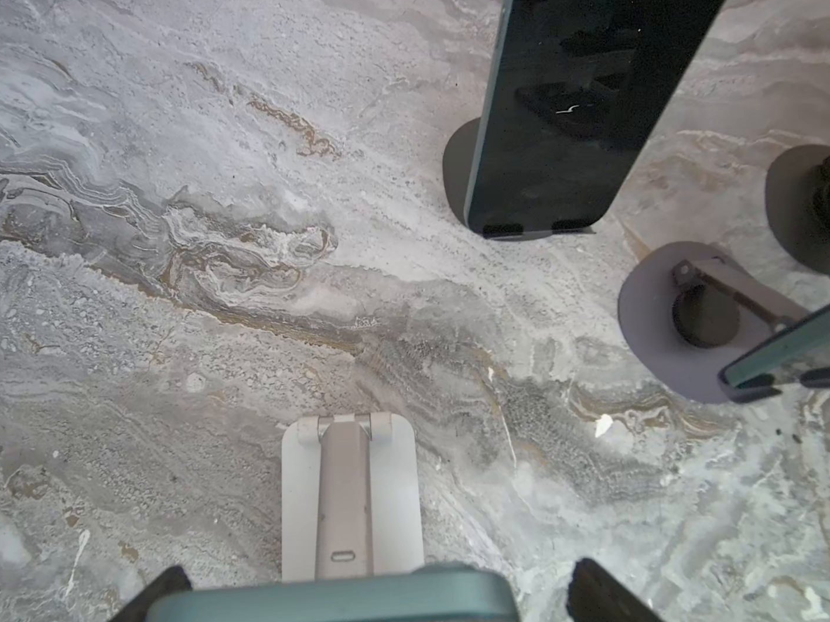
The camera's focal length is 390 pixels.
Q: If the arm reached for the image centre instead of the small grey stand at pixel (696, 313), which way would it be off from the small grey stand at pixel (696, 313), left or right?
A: left
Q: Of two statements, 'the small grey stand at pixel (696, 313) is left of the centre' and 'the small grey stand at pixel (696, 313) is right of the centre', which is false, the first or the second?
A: the first
